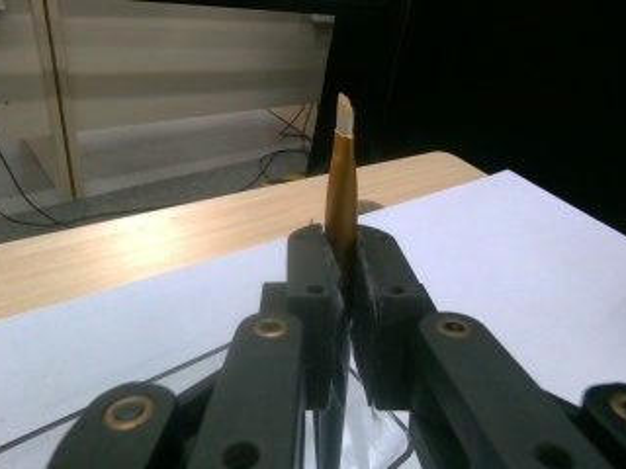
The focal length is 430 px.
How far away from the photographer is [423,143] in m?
1.447

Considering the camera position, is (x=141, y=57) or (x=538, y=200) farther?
(x=141, y=57)

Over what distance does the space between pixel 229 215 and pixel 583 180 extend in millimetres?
1046

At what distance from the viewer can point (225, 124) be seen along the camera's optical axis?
1862 mm

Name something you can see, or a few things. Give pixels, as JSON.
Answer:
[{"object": "orange pen", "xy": [337, 190]}]

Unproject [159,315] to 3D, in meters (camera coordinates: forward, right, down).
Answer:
(0.272, -0.100, 0.053)

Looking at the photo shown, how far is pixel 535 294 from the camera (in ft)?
1.251

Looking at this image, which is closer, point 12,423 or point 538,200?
point 12,423

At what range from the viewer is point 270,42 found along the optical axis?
1591mm

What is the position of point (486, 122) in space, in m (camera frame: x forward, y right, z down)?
(1.259, 0.506, -0.330)

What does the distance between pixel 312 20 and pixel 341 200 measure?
178.2cm

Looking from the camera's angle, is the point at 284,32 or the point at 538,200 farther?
the point at 284,32

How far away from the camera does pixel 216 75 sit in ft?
4.957

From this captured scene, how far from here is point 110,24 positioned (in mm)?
1182

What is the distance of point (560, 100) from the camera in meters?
1.098

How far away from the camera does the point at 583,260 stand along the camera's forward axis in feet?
1.460

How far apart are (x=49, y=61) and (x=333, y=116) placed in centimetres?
85.2

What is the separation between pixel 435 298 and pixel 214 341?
18.2 centimetres
